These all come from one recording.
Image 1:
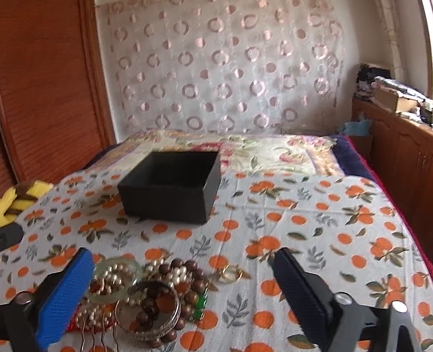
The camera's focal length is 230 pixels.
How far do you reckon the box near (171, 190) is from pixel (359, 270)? 0.251 m
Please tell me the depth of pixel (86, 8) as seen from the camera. 0.975 m
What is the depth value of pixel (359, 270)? 0.208 m
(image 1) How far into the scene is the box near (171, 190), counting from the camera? 0.282 m
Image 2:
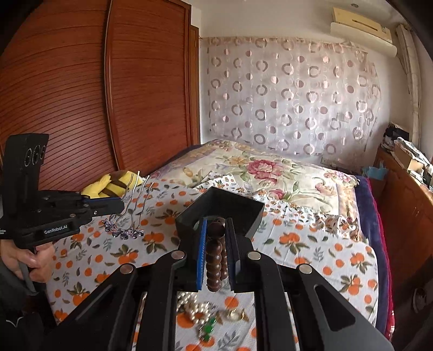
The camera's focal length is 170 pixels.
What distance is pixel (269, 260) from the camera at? 0.074 m
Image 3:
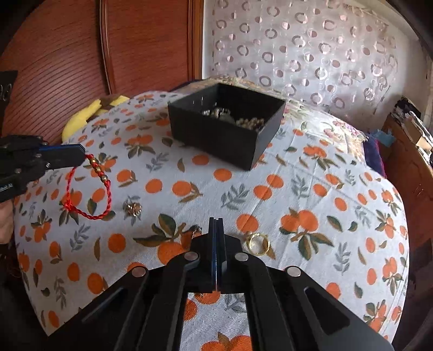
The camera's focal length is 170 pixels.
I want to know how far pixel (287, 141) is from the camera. 0.244 m
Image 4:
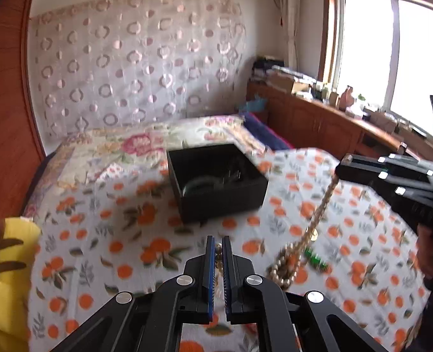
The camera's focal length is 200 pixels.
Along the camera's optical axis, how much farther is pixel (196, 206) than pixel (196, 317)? 0.190 m
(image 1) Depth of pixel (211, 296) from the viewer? 0.202 m
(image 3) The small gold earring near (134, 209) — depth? 0.156 m
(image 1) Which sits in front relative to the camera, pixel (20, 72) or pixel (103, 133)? pixel (20, 72)
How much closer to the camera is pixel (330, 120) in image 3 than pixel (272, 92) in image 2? 0.794 m
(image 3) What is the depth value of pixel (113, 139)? 0.245 m
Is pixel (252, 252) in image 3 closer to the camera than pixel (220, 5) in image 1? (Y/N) Y
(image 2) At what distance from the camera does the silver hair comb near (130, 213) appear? 0.380 m
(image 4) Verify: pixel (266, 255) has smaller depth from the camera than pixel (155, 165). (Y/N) Y
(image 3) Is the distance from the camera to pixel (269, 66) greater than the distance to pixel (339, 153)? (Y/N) Y
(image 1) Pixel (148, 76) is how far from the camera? 2.065 m
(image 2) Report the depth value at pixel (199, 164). 1.124 m
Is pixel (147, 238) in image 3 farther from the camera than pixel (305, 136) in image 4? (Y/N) N
